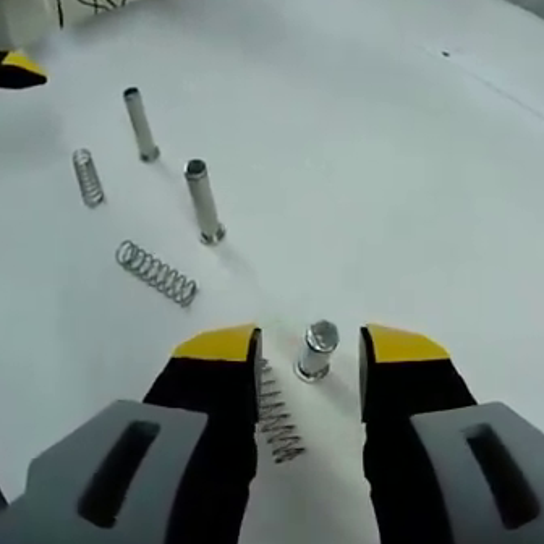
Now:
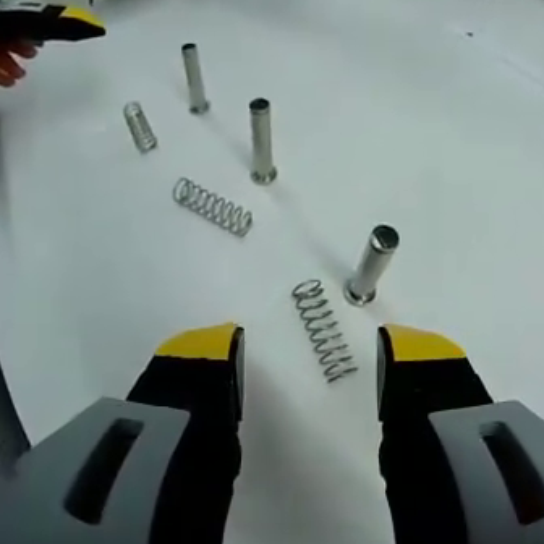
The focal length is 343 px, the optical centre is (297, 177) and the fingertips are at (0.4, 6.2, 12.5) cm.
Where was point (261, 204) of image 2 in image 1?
[209, 267]
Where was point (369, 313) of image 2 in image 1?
[323, 388]
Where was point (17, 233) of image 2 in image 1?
out of view
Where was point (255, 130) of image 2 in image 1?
[194, 194]
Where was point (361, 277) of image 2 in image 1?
[309, 358]
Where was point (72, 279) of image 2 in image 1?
[24, 341]
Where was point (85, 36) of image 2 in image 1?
[27, 84]
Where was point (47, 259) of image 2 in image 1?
[1, 319]
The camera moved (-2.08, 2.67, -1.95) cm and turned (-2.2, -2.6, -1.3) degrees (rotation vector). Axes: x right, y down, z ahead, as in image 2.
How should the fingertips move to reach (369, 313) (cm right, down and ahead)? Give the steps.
In image 1: (323, 388)
Lens distortion: too large to triangulate
Depth by eye ≈ 16.3 cm
Right of the camera ≈ 3.7 cm
Down from the camera ≈ 6.9 cm
Offset = (right, down, depth) - fingertips = (3.7, 6.9, 16.3) - (0.4, 6.2, 12.5) = (3.3, 0.7, 3.8) cm
Between the fingers? no
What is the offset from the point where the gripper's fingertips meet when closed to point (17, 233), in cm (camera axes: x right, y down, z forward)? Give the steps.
In image 1: out of view, so can't triangulate
Depth by eye ≈ 18.0 cm
Right of the camera ≈ -19.9 cm
Down from the camera ≈ 4.0 cm
Offset = (right, down, depth) - fingertips = (-19.9, 4.0, 18.0) - (0.4, 6.2, 12.5) = (-20.3, -2.2, 5.5) cm
Between the fingers? no
